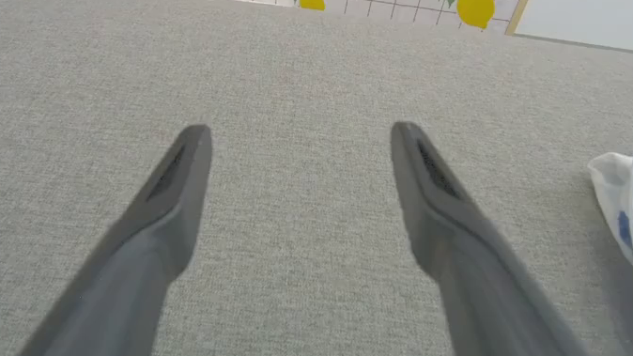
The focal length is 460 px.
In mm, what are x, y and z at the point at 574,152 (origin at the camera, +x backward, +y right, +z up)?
(-324, 174, 18)

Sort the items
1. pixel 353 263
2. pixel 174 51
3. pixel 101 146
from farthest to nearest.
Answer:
pixel 174 51 → pixel 101 146 → pixel 353 263

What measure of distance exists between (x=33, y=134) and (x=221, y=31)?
179mm

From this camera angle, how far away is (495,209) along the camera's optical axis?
27.5 cm

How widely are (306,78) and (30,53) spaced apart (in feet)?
0.70

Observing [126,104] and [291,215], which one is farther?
[126,104]

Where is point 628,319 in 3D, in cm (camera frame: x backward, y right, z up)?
(-24.1, 15.0, -6.7)

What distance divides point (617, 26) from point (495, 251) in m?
1.35

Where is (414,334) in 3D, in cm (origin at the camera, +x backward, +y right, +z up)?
(-22.1, 4.3, -6.9)

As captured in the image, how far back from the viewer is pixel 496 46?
1.419 feet

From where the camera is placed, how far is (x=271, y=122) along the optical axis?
0.30 meters

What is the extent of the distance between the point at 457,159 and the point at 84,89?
253 millimetres

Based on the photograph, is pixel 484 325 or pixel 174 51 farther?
pixel 174 51

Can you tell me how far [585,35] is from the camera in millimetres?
1150

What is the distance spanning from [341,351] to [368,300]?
0.03 metres

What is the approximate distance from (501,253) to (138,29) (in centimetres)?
36.4

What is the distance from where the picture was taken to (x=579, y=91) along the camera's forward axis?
0.39 m

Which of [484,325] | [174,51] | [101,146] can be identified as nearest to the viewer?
[484,325]

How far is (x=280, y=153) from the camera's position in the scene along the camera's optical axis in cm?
28.5

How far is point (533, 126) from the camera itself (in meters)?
0.34

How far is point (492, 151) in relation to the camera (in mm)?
310

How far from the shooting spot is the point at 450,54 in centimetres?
40.4

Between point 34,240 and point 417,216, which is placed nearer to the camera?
point 417,216
